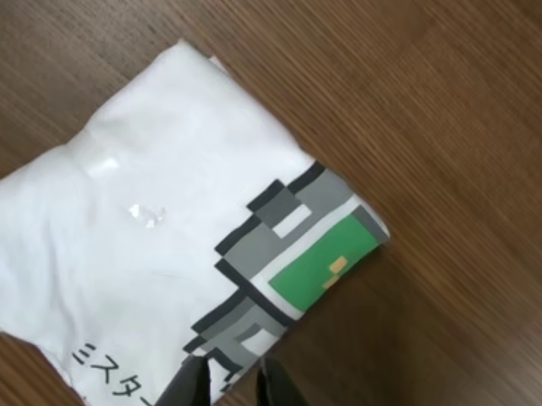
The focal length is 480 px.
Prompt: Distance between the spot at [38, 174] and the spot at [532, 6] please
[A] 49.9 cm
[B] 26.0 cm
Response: [B]

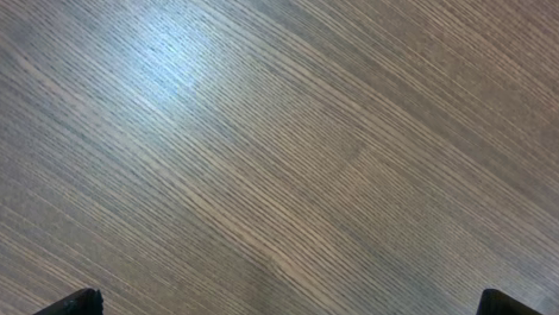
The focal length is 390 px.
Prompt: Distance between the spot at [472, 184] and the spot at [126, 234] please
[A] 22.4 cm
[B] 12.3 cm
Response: [A]

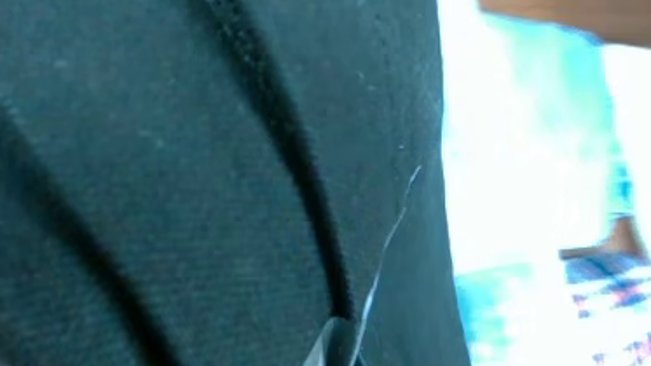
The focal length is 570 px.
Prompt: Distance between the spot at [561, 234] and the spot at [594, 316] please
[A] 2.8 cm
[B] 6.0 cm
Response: [B]

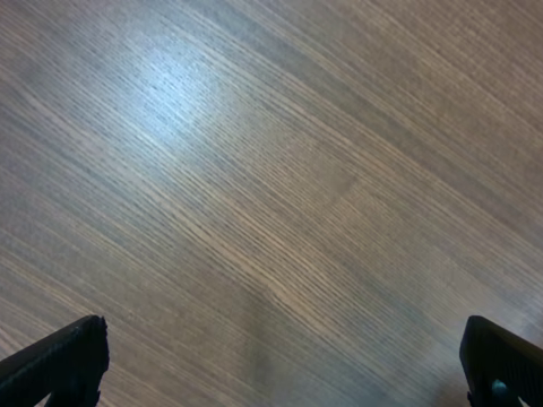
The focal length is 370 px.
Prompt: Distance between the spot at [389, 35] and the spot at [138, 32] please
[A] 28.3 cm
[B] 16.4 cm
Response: [B]

